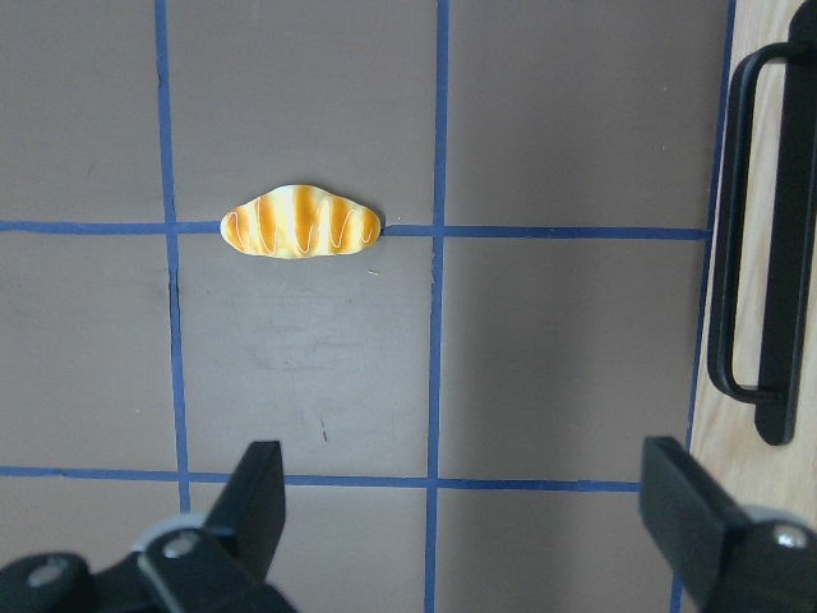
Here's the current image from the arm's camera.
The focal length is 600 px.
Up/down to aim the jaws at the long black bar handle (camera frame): Up.
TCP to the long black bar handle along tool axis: 8in.
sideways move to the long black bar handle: Right: 7in.
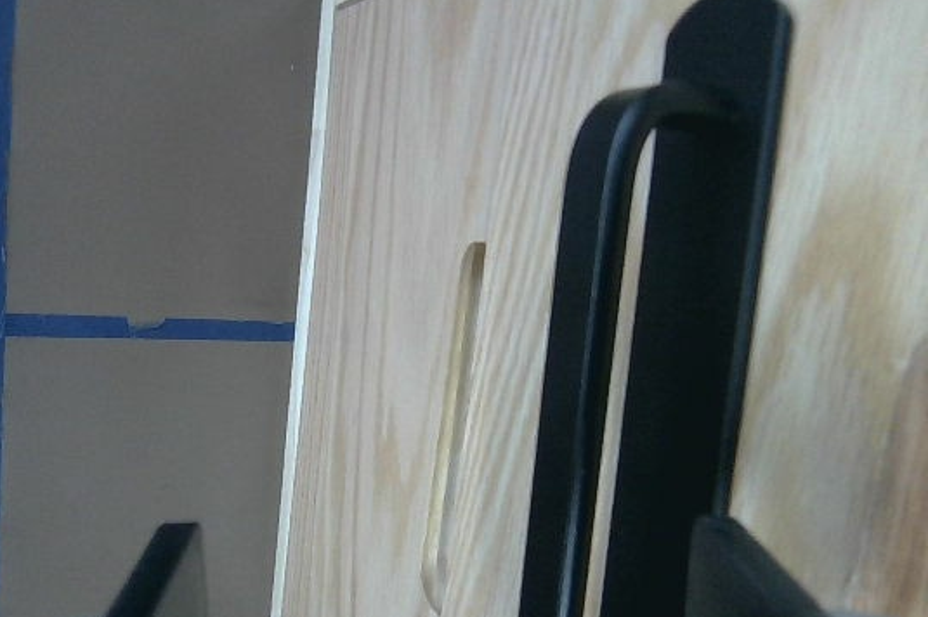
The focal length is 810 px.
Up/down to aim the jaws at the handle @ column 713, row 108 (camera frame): Up.
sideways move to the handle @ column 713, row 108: Right: 2in.
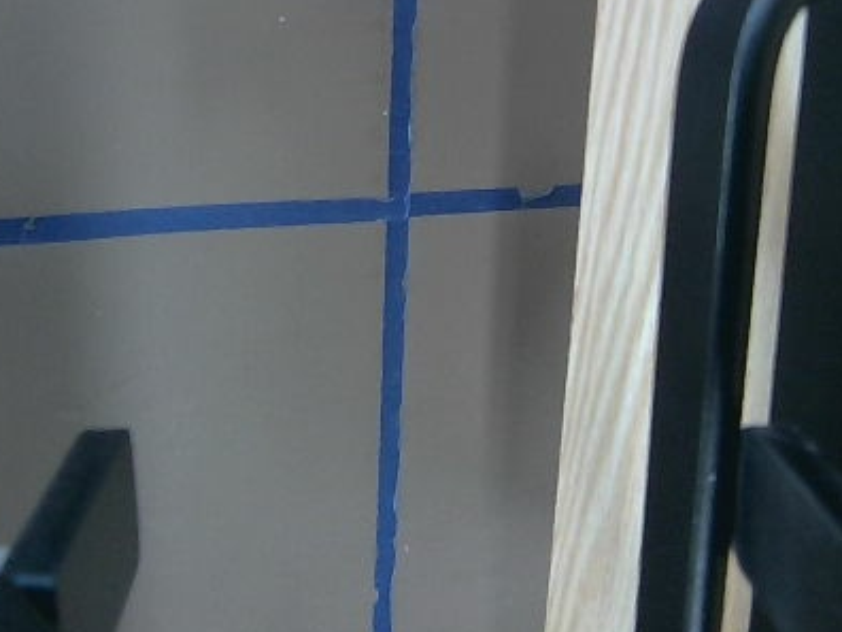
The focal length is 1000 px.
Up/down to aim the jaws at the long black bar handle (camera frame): Up.
